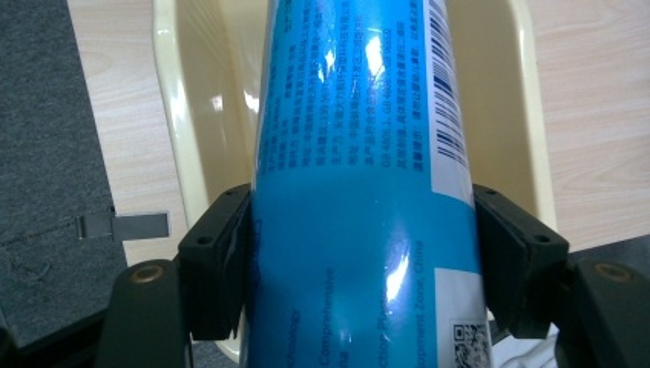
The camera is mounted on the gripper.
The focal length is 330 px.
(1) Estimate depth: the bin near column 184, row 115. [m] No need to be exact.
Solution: 0.14 m.
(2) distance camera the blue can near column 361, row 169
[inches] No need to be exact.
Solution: 3 in.
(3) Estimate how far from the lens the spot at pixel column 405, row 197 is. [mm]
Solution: 69 mm.
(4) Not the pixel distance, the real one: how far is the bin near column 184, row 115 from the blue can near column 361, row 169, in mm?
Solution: 97 mm.
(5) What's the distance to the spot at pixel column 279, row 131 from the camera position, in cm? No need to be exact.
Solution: 8 cm.
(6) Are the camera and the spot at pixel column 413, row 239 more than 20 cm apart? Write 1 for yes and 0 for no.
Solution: 0
